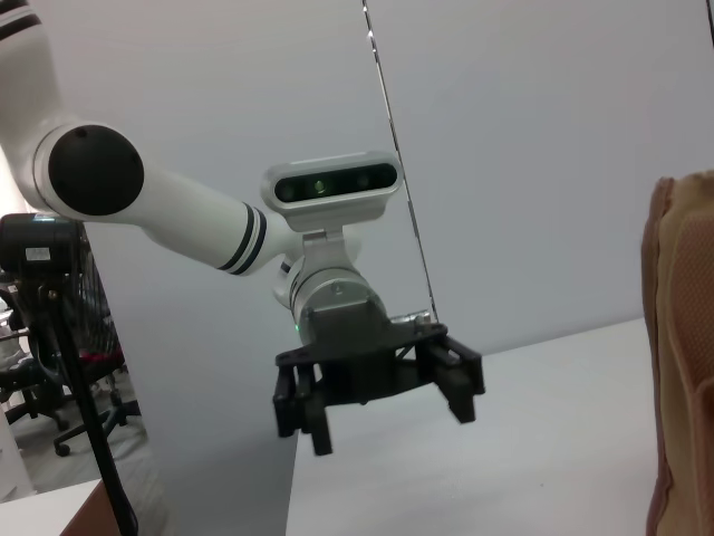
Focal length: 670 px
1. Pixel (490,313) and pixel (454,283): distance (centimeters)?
6 centimeters
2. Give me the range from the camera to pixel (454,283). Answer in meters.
0.84 meters
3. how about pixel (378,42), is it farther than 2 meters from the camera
no
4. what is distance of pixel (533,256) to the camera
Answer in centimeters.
84 centimeters
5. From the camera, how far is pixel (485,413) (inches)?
26 inches
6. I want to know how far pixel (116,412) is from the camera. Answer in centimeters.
314 centimeters
